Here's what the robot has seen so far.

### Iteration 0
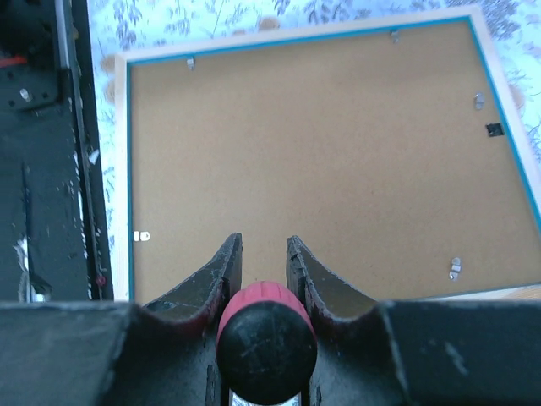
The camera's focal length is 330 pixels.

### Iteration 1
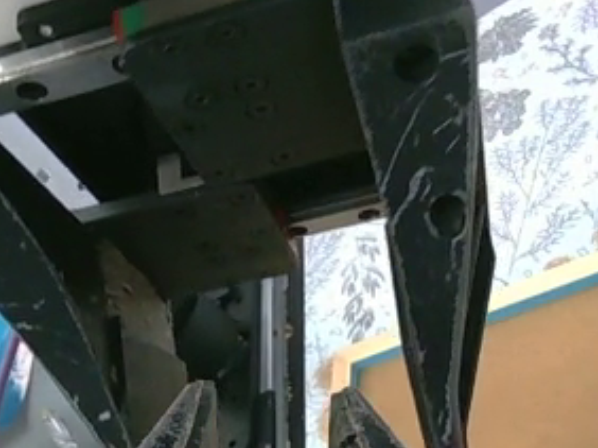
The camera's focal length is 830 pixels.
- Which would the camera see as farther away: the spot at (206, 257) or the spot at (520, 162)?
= spot at (520, 162)
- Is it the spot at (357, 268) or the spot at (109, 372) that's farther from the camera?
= spot at (357, 268)
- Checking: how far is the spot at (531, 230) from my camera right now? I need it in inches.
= 21.1
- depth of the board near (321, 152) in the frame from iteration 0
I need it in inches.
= 14.1
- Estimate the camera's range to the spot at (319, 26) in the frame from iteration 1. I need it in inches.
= 6.0
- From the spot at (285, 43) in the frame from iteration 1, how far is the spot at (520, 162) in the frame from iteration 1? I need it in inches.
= 18.0
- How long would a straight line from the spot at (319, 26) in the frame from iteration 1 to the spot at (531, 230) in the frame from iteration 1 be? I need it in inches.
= 16.2
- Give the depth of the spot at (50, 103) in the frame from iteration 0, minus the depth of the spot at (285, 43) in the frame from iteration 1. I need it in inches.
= 9.2
